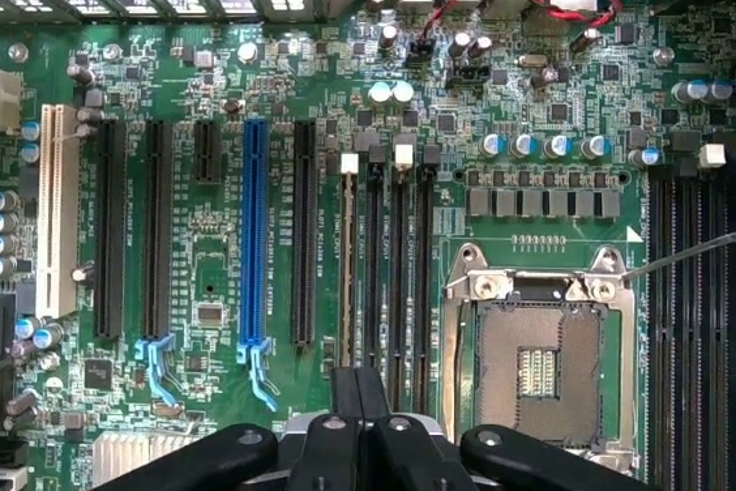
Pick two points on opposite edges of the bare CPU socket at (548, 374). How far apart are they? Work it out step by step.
True size ≈ 4.8 cm
Endpoints: (479, 373), (599, 375)
Size in pixels = sqrt((599 - 479)^2 + (375 - 373)^2) = 120 px
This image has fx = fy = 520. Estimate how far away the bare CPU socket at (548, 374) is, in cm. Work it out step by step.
Distance = focal length * true size / size in pixels = 520 * 4.8 / 120 = 20.8 cm
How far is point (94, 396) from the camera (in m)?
0.218
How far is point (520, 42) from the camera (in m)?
0.213
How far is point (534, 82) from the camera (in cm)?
21.0
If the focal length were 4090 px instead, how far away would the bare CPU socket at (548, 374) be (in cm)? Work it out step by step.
Distance = focal length * true size / size in pixels = 4090 * 4.8 / 120 = 163.6 cm
